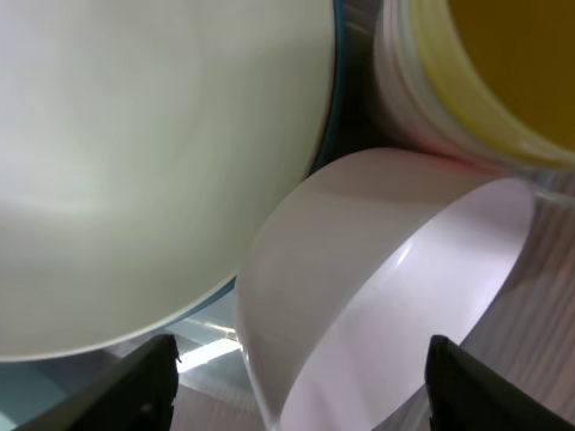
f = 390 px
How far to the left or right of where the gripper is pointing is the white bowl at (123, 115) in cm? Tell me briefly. 7.7 cm to the left or so.
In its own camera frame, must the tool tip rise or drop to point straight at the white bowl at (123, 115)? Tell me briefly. The gripper should go up.
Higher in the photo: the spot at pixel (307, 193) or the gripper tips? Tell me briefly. The spot at pixel (307, 193) is higher in the photo.
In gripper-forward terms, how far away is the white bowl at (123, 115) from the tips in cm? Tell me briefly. Estimated 9.9 cm.
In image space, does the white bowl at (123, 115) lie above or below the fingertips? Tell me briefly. In the camera image, the white bowl at (123, 115) is above the fingertips.
